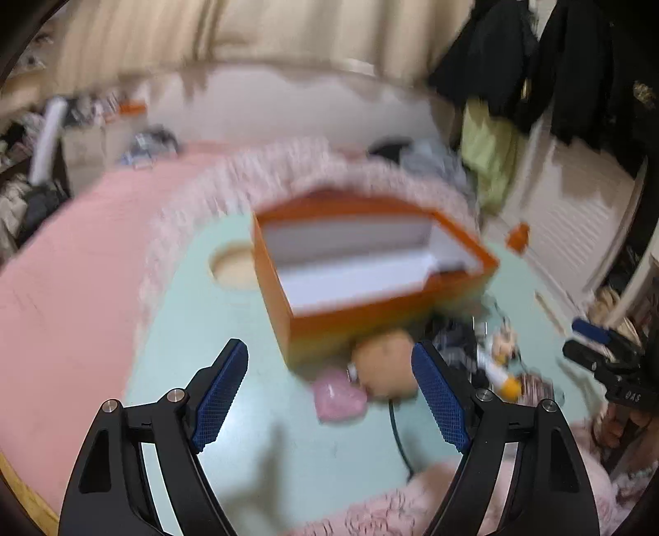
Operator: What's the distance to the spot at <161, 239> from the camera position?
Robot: roughly 21.0 in
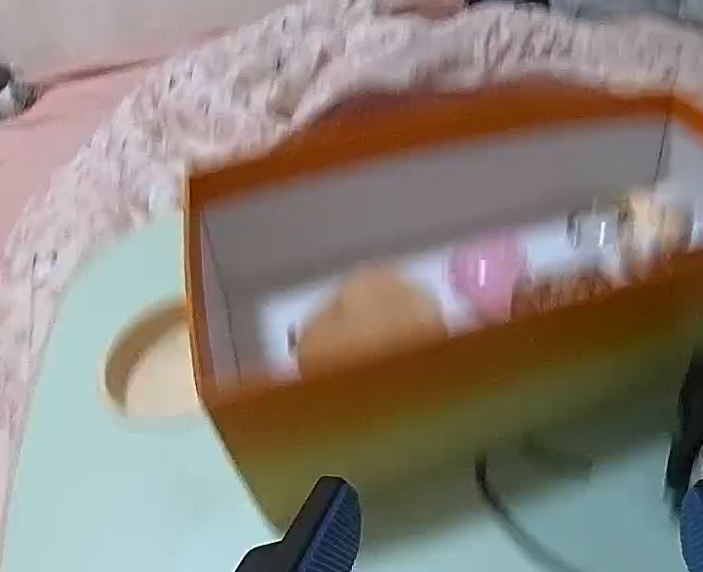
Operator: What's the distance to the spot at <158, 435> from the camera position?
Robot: roughly 8.9 in
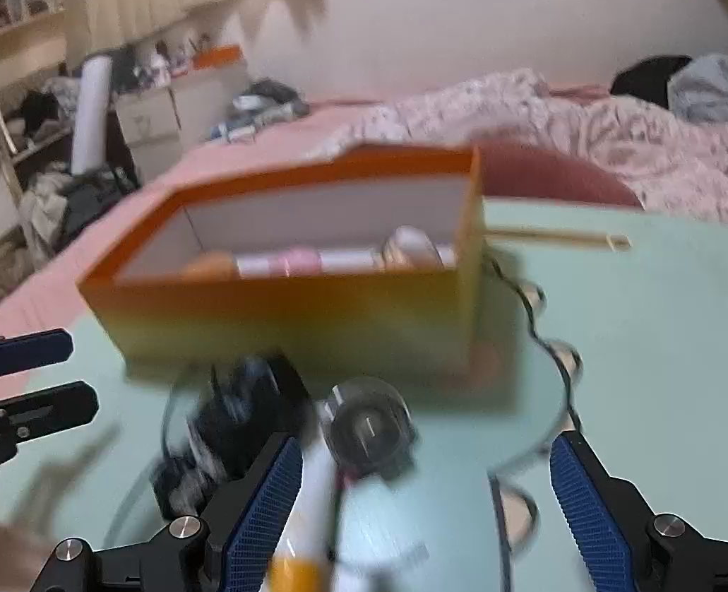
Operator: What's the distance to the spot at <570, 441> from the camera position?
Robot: roughly 3.7 in
